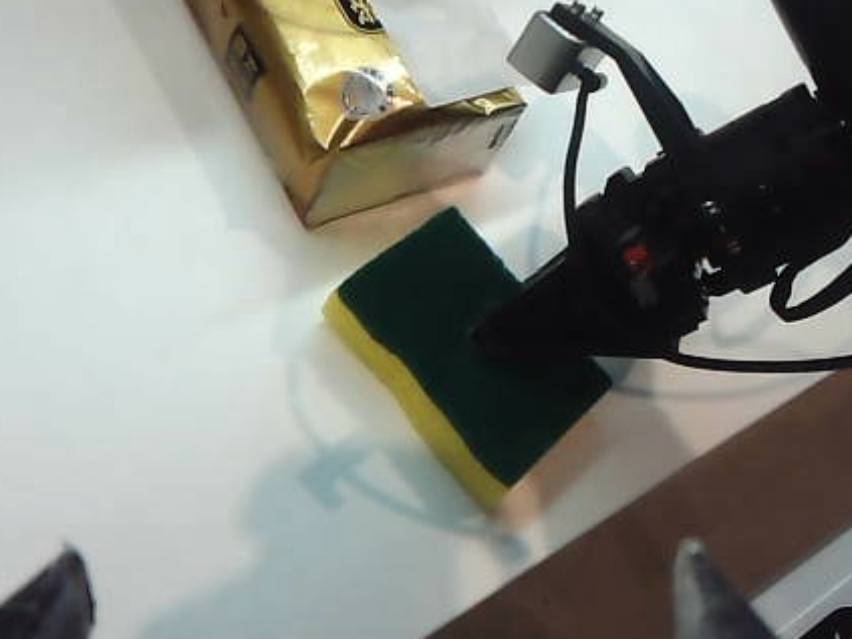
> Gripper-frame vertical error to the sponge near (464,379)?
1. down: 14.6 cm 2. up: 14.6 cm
1.
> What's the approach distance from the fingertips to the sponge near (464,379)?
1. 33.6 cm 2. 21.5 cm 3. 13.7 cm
2.
